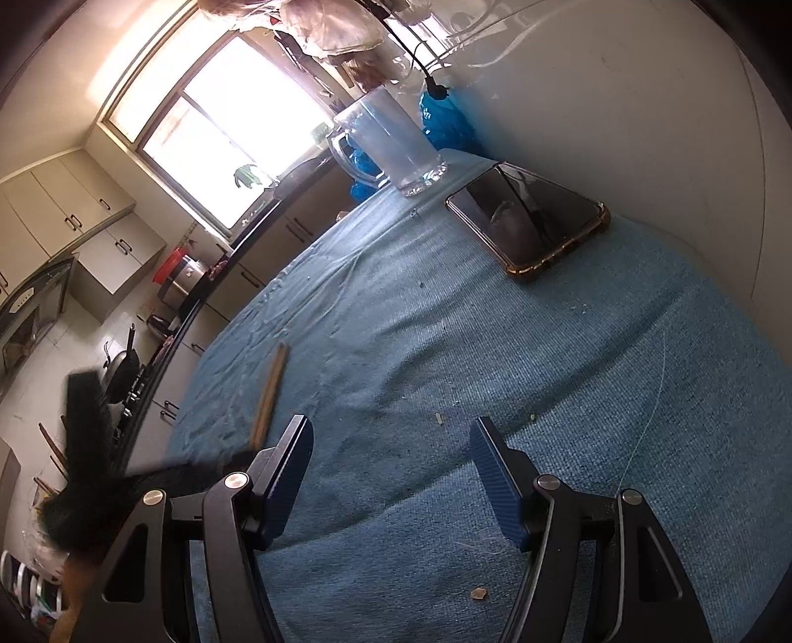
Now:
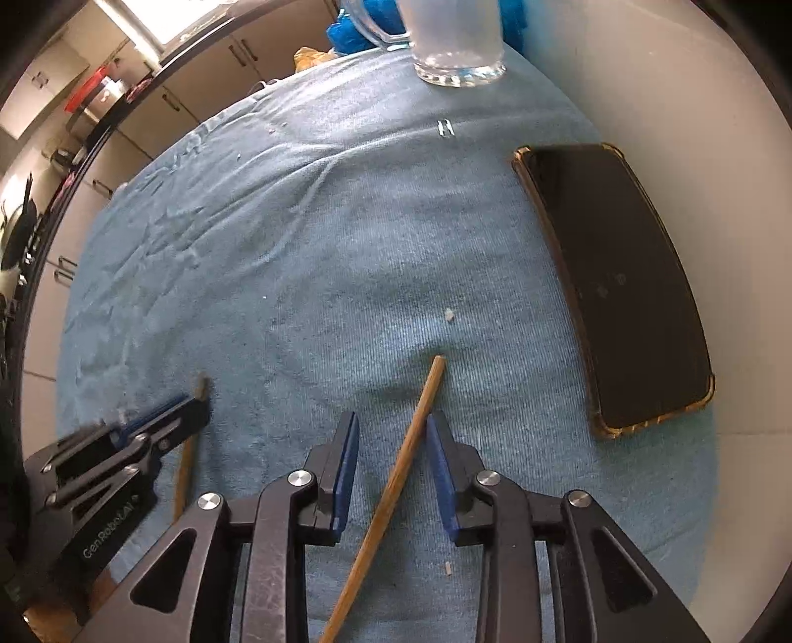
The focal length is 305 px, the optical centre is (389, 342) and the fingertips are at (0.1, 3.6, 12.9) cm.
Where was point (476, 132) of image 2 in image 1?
[430, 205]
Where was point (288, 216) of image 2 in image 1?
[339, 288]
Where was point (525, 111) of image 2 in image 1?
[457, 180]
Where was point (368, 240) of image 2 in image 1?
[379, 277]
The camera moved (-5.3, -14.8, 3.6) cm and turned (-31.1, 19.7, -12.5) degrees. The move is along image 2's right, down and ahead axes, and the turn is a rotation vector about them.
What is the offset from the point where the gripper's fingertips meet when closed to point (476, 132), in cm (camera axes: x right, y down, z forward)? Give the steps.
In image 1: (430, 205)
Lens distortion: too large to triangulate
Estimated depth ≈ 15.9 cm
Right of the camera ≈ 5.7 cm
Down from the camera ≈ -13.8 cm
From the fingertips = (right, down, depth) - fingertips = (5.7, -13.8, 15.9) - (0.1, 3.6, 12.9) = (5.6, -17.4, 3.0) cm
Between the fingers? no
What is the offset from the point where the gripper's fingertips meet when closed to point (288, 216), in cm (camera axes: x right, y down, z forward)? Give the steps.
In image 1: (339, 288)
Lens distortion: large, but it mostly cancels out here
With the camera's turn undone = (339, 288) rotated by (31.1, -19.7, 12.5) degrees = (222, 15)
Disparity in y = 15 - 216 = -201 px
Pixels from centre = 15 - 342 = -327 px
Depth = (focal length · move down - pixels from centre · move ahead) / disparity = (305 · (-14.8) - (-327) · 3.6) / (-201) = (-4514 - (-1177.2)) / (-201) = -3336.8 / (-201) = 16.6 cm
Right of the camera ≈ -6.1 cm
Down from the camera ≈ -7.6 cm
From the fingertips = (right, down, depth) - fingertips = (-6.1, -7.6, 16.6) - (0.1, 3.6, 12.9) = (-6.2, -11.2, 3.7) cm
Between the fingers? no
